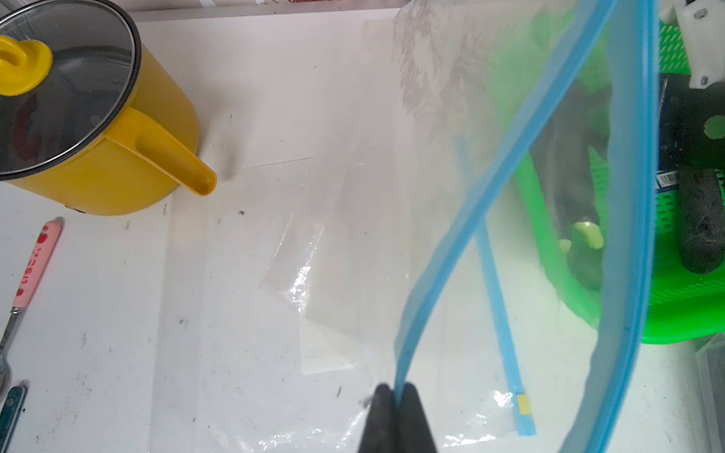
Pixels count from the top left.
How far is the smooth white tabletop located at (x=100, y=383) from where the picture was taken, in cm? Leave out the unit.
36.7
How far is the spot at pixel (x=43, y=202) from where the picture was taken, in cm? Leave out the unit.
43.0
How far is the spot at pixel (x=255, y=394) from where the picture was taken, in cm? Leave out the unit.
34.6
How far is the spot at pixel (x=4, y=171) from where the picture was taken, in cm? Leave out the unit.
29.4
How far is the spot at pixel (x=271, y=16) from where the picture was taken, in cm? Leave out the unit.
47.3
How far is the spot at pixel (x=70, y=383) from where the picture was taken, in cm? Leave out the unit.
37.0
